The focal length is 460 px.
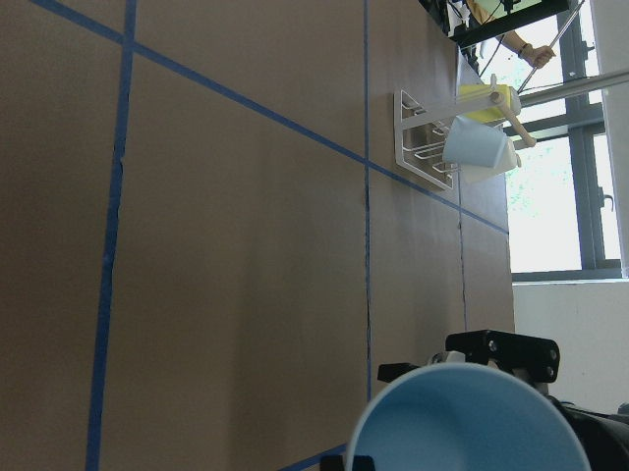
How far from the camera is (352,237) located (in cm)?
64.5

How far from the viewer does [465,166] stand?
0.78 metres

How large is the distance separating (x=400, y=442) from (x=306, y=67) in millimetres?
489

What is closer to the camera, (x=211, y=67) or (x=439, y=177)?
(x=211, y=67)

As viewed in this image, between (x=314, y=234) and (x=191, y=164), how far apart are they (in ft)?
0.64

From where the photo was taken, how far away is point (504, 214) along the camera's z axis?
131.6 centimetres

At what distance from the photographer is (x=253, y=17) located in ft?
1.70

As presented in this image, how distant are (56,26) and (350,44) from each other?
0.45m

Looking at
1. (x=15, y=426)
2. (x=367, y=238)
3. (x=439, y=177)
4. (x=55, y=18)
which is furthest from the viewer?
(x=439, y=177)

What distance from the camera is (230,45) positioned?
0.48m

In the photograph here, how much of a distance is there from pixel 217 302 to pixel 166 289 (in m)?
0.06

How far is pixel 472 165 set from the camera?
76.5cm

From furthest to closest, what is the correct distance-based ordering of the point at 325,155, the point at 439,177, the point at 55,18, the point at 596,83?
1. the point at 596,83
2. the point at 439,177
3. the point at 325,155
4. the point at 55,18

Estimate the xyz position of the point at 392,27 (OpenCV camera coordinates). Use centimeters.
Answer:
(13.8, -37.6, 81.5)

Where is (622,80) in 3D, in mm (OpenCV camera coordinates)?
(804, -412, 1187)

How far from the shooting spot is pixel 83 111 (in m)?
0.35

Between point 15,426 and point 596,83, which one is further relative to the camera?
point 596,83

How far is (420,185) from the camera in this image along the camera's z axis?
851 mm

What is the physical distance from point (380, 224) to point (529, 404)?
1.687ft

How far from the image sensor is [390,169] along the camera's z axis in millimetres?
760

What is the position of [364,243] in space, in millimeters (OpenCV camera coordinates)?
(72, 8, 668)

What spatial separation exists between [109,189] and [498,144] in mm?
571

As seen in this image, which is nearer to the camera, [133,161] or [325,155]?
[133,161]
